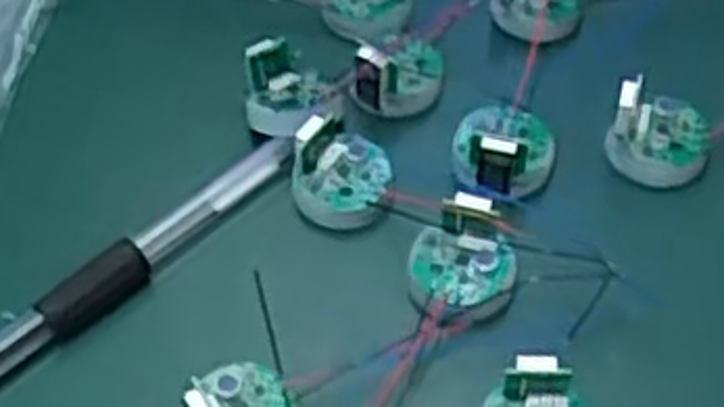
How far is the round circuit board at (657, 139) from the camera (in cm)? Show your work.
Edge pixels: (642, 74), (642, 188)
True size ≈ 2.9 cm
Size in the image = 188 - 74 = 114 px
Focal length ≈ 1330 px
Depth = focal length * true size / size in the image = 1330 * 2.9 / 114 = 33.8 cm
